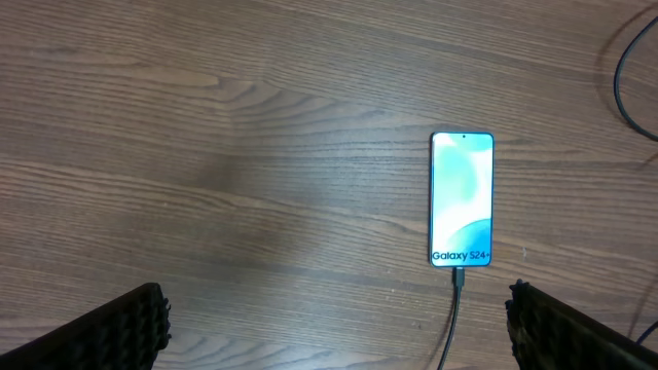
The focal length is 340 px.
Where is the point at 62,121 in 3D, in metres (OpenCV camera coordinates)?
(-0.280, -0.067, 0.345)

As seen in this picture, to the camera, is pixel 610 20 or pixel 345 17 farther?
pixel 610 20

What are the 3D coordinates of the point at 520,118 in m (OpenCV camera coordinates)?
(0.231, -0.081, 0.403)

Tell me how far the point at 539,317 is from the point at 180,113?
36.6cm

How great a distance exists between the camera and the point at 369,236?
15.19 inches

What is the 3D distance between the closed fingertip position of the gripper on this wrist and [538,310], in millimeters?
54

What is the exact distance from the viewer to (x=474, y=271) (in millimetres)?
402

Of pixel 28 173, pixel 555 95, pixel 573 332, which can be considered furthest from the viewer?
pixel 555 95

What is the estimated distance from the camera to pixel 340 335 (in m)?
0.386

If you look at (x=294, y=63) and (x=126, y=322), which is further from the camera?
(x=294, y=63)

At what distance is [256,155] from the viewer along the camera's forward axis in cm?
36.8

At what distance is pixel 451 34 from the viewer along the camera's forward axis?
0.390 meters

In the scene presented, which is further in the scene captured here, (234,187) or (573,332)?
(234,187)

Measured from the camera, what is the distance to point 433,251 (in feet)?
1.272

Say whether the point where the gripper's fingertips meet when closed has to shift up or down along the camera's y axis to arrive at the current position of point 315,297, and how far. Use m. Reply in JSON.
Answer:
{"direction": "down", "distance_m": 0.094}

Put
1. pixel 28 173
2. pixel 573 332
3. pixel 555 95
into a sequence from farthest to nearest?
pixel 555 95, pixel 28 173, pixel 573 332

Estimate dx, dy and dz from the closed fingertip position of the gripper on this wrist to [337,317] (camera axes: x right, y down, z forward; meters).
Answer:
(0.010, 0.118, 0.290)

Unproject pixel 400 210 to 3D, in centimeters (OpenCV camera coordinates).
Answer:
(8.2, 2.9, 38.9)

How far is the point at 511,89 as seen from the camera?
400 millimetres

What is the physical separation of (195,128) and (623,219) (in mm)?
534

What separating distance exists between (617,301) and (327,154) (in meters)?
0.418

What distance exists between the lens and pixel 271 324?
377mm

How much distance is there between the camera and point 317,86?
14.73 inches

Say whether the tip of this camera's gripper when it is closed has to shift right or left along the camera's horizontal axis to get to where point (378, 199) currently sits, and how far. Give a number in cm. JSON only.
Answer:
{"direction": "right", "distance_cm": 5.7}

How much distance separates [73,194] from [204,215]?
13.6 centimetres

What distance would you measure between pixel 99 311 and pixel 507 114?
436mm

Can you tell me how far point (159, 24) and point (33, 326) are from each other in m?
0.346
